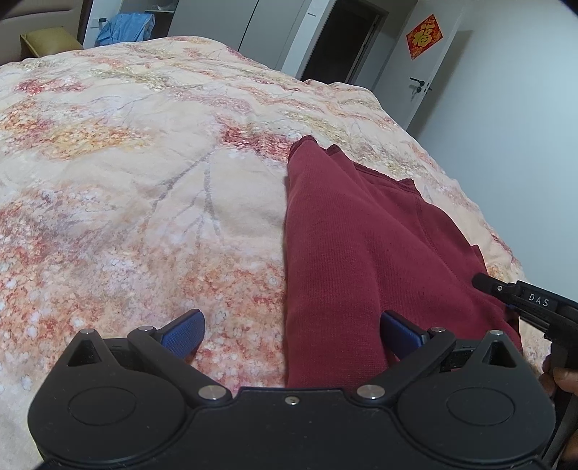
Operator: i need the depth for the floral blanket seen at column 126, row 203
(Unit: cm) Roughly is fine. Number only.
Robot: 18
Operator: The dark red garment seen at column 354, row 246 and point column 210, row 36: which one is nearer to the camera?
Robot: dark red garment seen at column 354, row 246
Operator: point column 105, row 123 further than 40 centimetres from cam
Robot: Nope
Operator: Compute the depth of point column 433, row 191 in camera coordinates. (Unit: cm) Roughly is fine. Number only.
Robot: 45
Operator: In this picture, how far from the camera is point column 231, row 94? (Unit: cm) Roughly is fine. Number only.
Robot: 50
